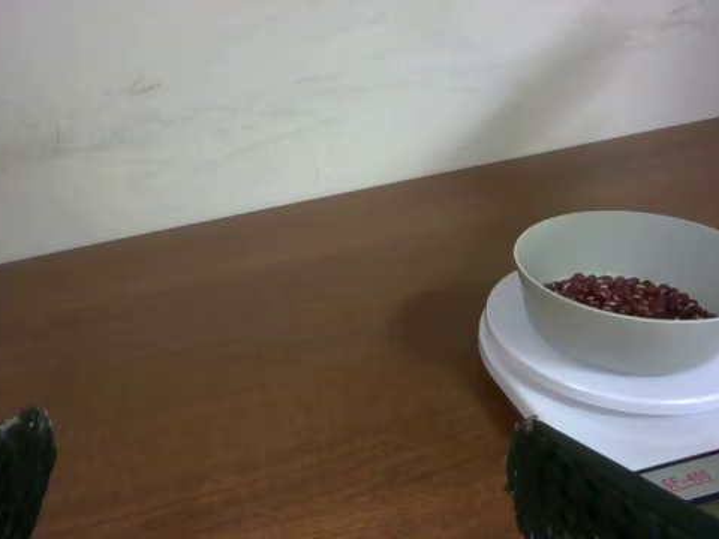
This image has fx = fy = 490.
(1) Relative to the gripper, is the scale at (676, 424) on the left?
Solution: nope
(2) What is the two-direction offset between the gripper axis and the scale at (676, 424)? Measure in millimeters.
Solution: 200 millimeters to the right, 108 millimeters down
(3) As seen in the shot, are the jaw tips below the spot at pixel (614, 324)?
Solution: yep
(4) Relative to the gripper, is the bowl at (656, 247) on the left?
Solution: nope
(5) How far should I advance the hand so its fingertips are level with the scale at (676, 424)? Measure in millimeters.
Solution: roughly 118 millimeters
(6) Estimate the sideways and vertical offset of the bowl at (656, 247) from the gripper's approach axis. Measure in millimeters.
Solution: 234 millimeters to the right, 49 millimeters down
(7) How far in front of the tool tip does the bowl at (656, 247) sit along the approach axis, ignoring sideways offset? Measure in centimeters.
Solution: roughly 21.2 centimeters
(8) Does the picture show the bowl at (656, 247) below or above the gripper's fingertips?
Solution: above
